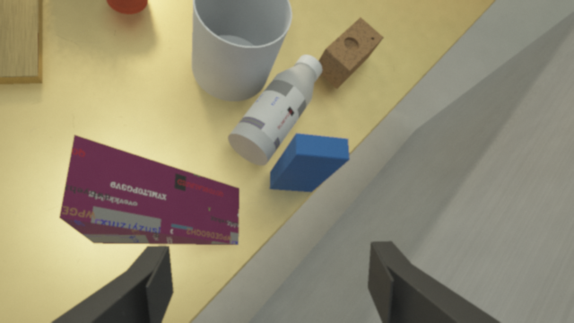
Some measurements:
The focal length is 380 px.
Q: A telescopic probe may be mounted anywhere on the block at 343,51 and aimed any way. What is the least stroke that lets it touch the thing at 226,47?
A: ~58 millimetres.
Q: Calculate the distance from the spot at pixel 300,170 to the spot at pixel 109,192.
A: ~156 millimetres.
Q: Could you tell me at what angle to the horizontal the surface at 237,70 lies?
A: ~89 degrees.
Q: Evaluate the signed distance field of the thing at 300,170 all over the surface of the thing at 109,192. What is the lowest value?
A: ~31 millimetres.
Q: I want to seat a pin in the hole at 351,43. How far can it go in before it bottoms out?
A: ~5 millimetres.
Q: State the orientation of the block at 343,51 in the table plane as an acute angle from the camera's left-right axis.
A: ~50 degrees.
